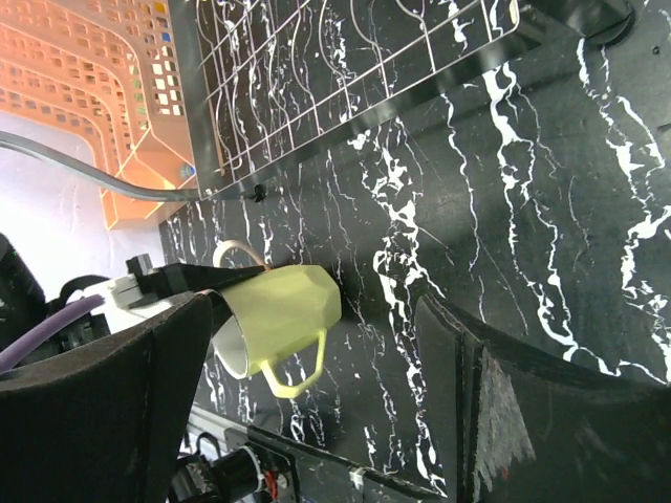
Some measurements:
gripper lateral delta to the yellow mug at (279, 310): Left by 3.8 centimeters
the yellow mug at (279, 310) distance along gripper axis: 10.4 centimeters
